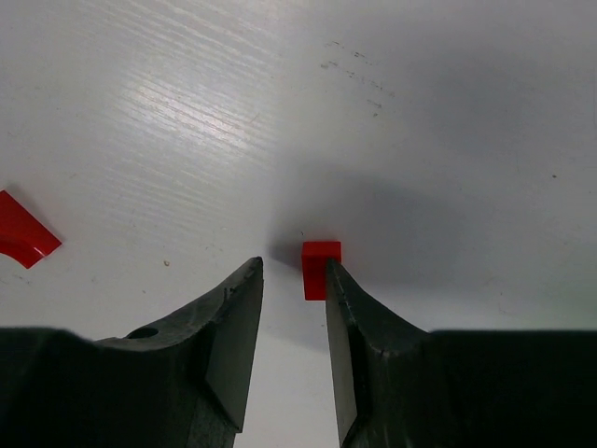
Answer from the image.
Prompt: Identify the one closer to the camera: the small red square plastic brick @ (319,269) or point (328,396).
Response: small red square plastic brick @ (319,269)

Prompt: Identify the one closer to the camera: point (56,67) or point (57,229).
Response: point (56,67)

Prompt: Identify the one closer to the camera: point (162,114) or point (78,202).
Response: point (162,114)

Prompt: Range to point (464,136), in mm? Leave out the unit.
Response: 129

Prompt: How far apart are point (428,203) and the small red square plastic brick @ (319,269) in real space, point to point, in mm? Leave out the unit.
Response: 51

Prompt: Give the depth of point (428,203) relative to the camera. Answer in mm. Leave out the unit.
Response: 143

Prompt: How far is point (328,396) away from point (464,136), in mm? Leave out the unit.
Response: 154

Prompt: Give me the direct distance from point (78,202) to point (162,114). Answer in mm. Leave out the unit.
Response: 58

